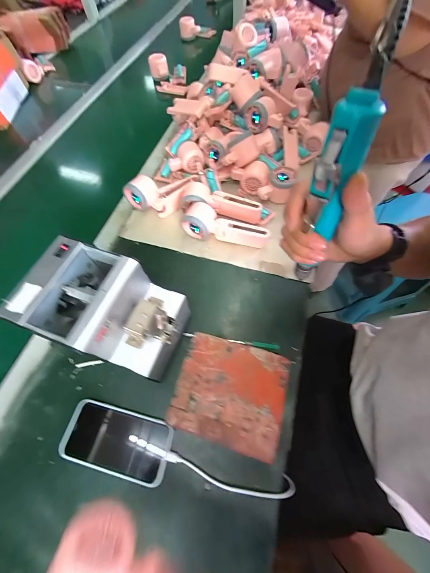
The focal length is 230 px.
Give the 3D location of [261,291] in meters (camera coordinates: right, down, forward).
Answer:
(0.085, 0.008, 0.428)

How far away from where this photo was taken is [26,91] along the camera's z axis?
755 millimetres

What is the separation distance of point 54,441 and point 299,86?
930mm

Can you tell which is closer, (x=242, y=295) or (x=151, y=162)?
(x=242, y=295)

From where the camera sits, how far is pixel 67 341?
0.252 m

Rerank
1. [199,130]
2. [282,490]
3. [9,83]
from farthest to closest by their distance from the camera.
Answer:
[9,83] > [199,130] > [282,490]

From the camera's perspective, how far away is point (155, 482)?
303 mm

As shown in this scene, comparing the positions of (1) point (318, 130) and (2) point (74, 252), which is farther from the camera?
(1) point (318, 130)

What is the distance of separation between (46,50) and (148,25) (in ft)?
2.434

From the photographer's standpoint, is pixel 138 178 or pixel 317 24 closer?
pixel 138 178

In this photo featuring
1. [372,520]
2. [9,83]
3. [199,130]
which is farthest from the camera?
[9,83]

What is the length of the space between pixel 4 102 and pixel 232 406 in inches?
40.00

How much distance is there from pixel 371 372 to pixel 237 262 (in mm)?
287

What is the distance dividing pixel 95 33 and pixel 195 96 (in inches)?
38.93

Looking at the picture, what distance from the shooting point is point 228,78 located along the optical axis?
567mm

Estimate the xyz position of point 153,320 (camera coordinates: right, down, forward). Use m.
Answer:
(-0.081, 0.045, 0.309)

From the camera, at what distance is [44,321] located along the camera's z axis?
0.291m

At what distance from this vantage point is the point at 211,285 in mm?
435

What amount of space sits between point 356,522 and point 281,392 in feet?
1.046

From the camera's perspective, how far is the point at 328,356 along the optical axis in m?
0.569

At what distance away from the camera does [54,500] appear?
0.981 feet

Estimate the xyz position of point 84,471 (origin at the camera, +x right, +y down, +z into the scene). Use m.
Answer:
(-0.173, 0.246, 0.311)

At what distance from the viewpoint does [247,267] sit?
1.475ft
